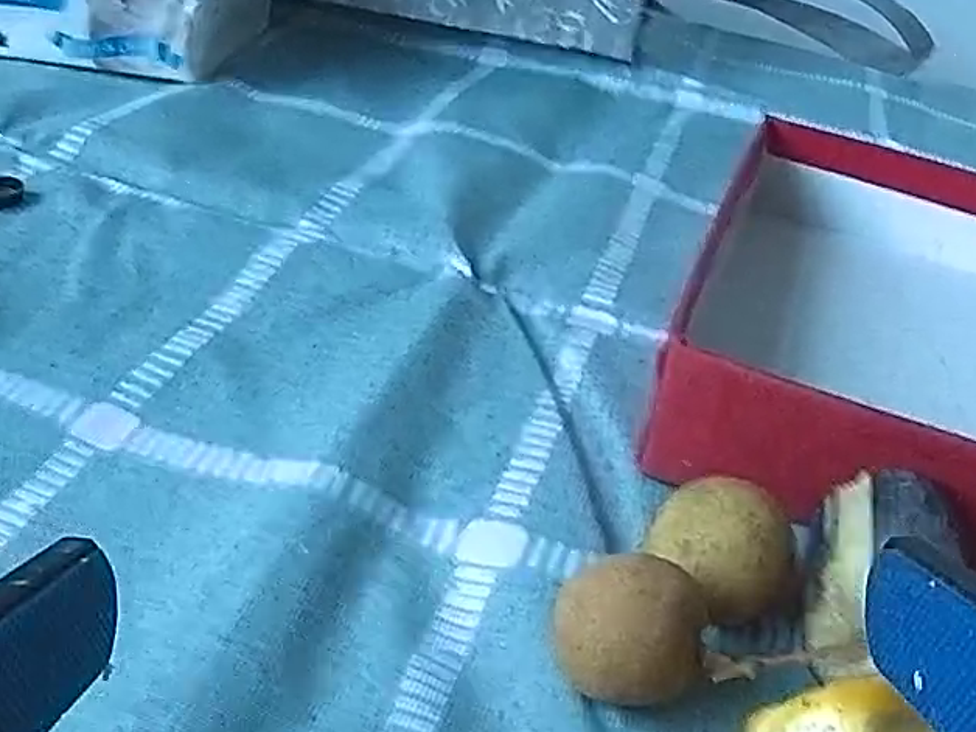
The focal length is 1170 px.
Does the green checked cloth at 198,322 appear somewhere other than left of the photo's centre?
no
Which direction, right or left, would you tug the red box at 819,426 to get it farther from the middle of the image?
right
